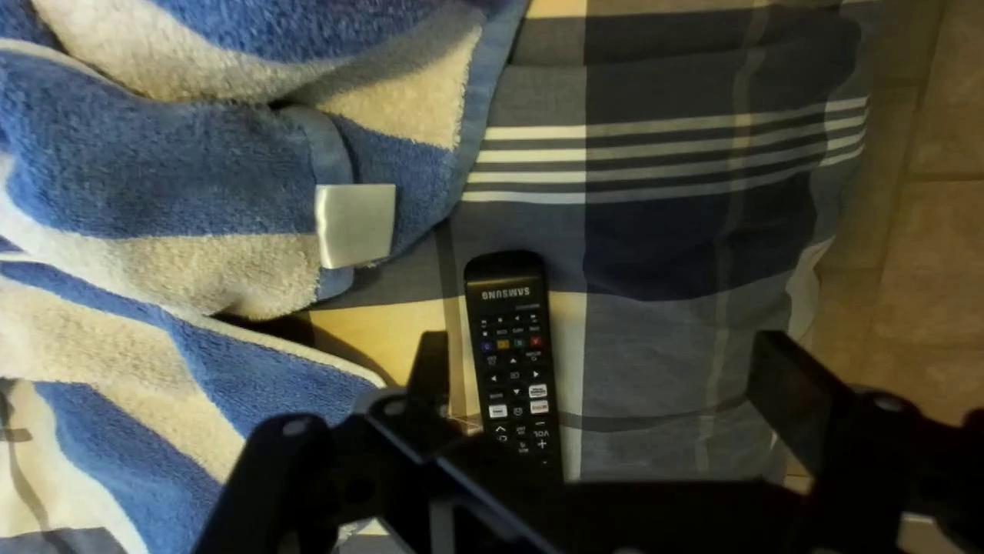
Can you estimate how far the black remote at 503,274 is from the white tag at 354,206? Report lengths in inches. No need to be exact.
Answer: I get 3 in.
Which is nearer in depth, the black remote or the white tag at 354,206?
Answer: The closer one is the white tag.
Would a ruler show the white tag at 354,206 as wider than 0.6 in? Return a boolean.
Answer: True
